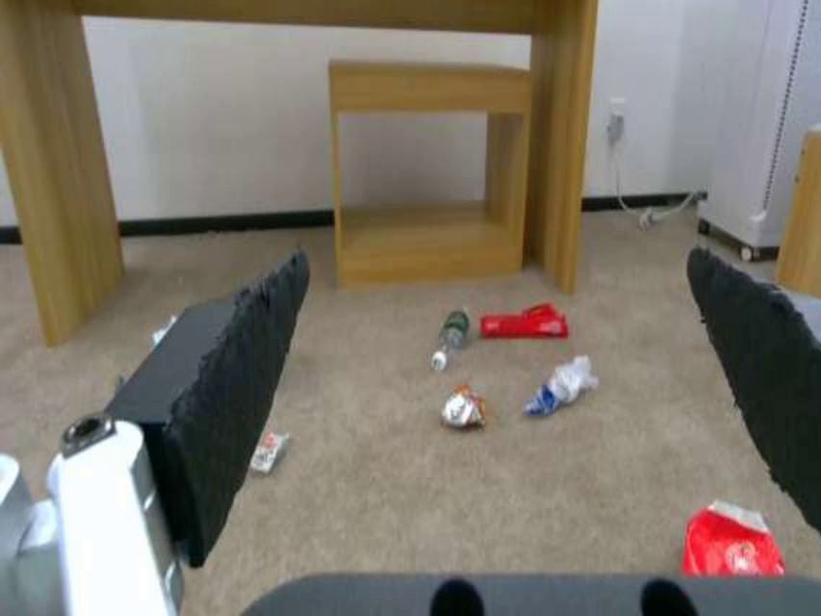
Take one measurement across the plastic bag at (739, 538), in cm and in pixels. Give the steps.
Real size ≈ 12.5 cm
Edges: (686, 538), (773, 538)
Size in the image = 773 − 686 = 87 px
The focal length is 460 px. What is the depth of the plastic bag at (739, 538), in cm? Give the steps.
Depth = focal length × real size / size in the image = 460 × 12.5 / 87 = 66.1 cm
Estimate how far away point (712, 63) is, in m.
2.036
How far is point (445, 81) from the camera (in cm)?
131.9
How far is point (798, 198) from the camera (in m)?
1.341
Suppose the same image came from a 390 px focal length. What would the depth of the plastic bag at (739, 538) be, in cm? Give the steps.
Depth = focal length × real size / size in the image = 390 × 12.5 / 87 = 56.0 cm
